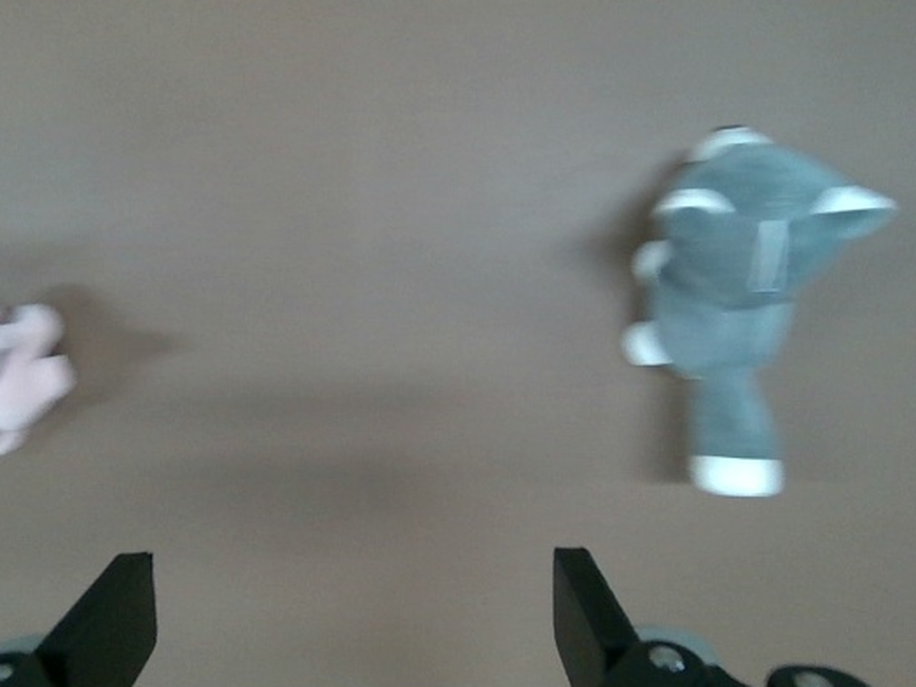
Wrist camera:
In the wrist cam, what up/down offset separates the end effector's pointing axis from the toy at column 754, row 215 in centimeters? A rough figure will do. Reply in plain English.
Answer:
For the arm to point straight at the toy at column 754, row 215, its up/down shift in the gripper's own frame is 9 cm up.
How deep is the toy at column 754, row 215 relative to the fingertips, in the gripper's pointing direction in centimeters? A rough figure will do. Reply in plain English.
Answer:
The axial distance from the jaws to the toy at column 754, row 215 is 29 cm.
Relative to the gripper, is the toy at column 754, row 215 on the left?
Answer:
No.
